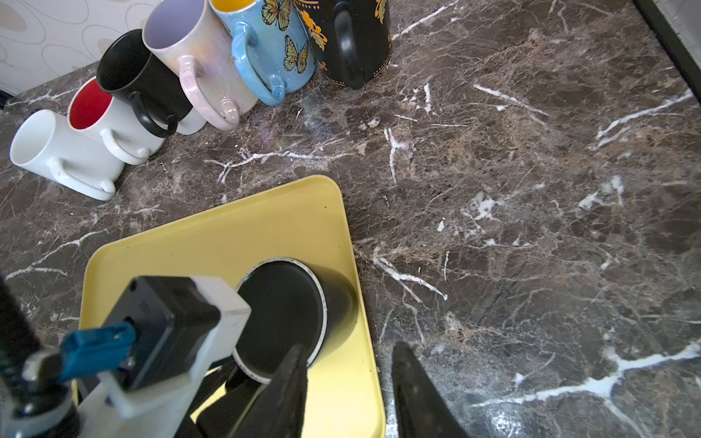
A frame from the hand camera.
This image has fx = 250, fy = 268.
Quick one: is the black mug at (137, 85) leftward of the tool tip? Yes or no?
Yes.

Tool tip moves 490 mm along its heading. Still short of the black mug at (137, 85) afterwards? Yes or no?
No.

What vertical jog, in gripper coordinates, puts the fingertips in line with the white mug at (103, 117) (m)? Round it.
0.05 m up.

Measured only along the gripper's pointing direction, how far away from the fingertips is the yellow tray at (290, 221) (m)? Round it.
0.20 m.

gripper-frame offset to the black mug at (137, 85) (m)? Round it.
0.25 m left, 0.09 m up and 0.27 m forward.

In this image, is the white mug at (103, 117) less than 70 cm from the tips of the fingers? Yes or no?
Yes.

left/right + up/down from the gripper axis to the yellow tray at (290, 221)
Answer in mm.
69 mm left and 52 mm down.

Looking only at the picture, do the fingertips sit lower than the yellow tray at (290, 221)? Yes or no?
Yes.

